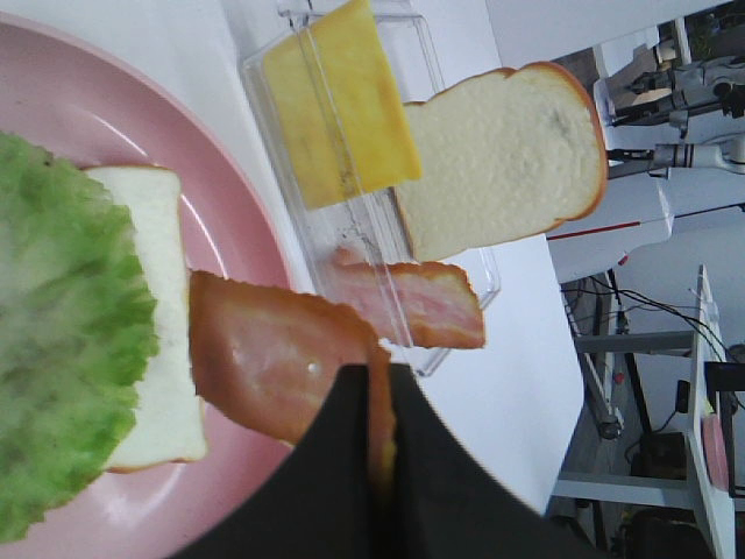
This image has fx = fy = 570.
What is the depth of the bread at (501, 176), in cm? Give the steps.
Real size ≈ 10.0 cm
Edge pixels: (475, 77), (518, 238)
Size in the image = √((518 - 475)² + (238 - 77)²) = 167 px
Depth = focal length × real size / size in the image = 570 × 10.0 / 167 = 34.1 cm
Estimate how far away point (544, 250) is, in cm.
64.8
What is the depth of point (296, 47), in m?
0.266
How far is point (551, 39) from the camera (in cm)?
58.7
